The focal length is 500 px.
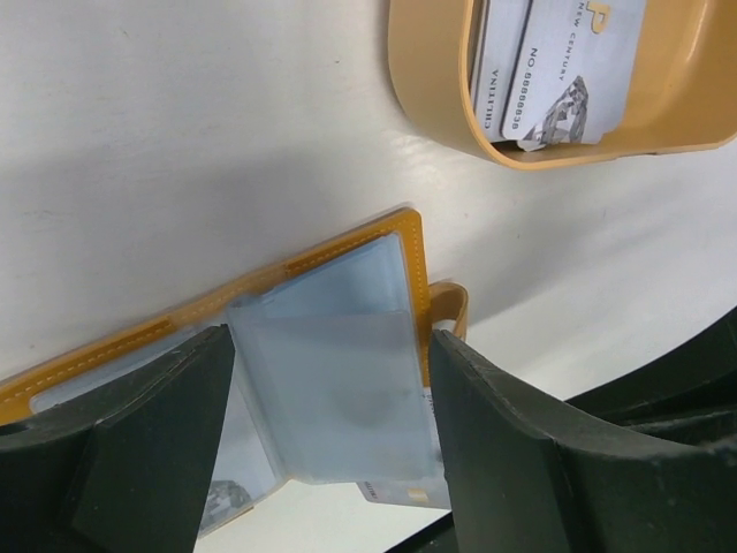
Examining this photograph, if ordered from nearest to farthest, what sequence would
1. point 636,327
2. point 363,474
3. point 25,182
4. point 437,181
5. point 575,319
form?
point 25,182, point 437,181, point 363,474, point 575,319, point 636,327

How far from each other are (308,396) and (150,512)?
0.11 meters

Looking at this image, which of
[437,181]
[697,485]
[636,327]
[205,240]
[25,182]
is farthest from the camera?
[636,327]

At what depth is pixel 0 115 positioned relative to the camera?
117mm

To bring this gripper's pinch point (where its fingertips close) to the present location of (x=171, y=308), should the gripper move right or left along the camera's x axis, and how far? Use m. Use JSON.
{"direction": "left", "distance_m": 0.054}

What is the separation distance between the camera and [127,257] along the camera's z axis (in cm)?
14.7

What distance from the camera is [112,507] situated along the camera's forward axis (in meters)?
0.07

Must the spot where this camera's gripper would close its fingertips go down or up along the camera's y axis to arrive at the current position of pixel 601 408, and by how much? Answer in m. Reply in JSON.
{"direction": "down", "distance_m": 0.026}

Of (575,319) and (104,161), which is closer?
(104,161)

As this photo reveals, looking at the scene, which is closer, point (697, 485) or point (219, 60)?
point (697, 485)

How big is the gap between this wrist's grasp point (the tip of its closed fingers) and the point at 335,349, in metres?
0.05

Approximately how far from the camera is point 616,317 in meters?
0.34

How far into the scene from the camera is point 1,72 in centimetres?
11.4

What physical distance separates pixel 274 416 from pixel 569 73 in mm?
163

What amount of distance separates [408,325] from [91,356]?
0.12 metres

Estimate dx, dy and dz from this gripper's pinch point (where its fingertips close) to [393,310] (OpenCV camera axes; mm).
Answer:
(21, -4, 55)

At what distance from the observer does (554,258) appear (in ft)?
0.88

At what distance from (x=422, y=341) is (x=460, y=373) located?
0.377ft

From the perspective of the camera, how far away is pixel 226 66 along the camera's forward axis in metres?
0.14

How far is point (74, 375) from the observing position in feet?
0.49

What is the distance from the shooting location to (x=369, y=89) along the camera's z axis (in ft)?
0.55

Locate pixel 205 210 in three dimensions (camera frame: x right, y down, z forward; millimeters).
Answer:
(-51, -21, 154)

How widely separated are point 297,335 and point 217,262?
0.134 ft

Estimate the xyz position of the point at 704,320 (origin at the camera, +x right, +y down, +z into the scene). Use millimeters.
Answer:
(280, 37, 426)

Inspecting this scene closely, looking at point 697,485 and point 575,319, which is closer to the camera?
point 697,485

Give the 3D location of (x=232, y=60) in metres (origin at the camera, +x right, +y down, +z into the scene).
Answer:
(-0.039, -0.062, 0.141)

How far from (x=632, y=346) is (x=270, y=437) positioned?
28.8 cm
